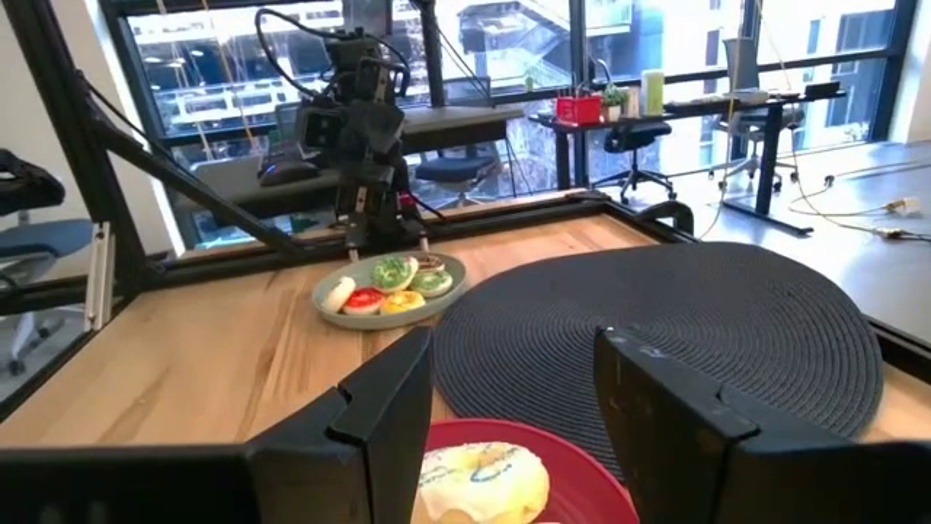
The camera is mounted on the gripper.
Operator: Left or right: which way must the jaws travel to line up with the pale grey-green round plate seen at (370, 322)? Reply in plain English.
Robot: The side of the gripper that the pale grey-green round plate seen at (370, 322) is on is the left.
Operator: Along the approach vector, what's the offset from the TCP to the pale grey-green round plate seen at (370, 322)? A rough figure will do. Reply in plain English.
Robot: The forward offset of the pale grey-green round plate seen at (370, 322) from the gripper's fingertips along the gripper's pointing direction is 35 centimetres.
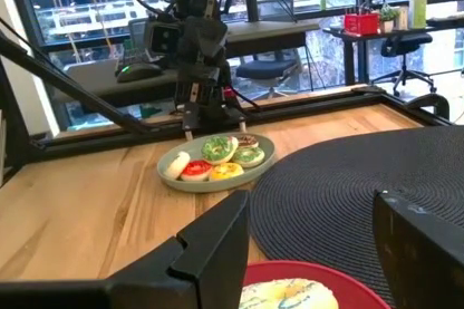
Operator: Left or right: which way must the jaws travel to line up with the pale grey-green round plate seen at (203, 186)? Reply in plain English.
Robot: The side of the gripper that the pale grey-green round plate seen at (203, 186) is on is the left.
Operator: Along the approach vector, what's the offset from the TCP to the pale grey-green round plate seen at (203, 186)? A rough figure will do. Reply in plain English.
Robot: The forward offset of the pale grey-green round plate seen at (203, 186) from the gripper's fingertips along the gripper's pointing direction is 35 centimetres.
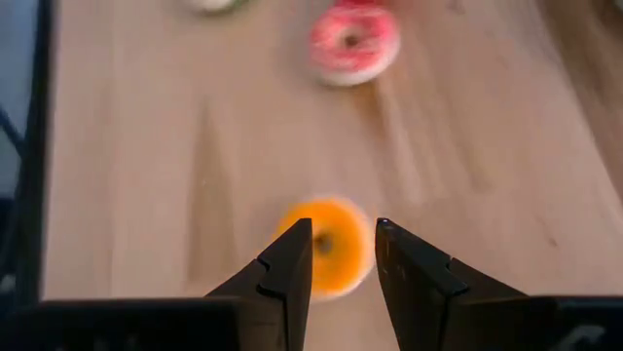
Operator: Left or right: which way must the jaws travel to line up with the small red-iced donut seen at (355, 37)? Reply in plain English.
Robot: The side of the gripper that the small red-iced donut seen at (355, 37) is on is the right.
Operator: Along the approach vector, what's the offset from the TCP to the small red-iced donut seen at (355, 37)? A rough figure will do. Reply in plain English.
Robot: The forward offset of the small red-iced donut seen at (355, 37) from the gripper's fingertips along the gripper's pointing direction is 8 centimetres.
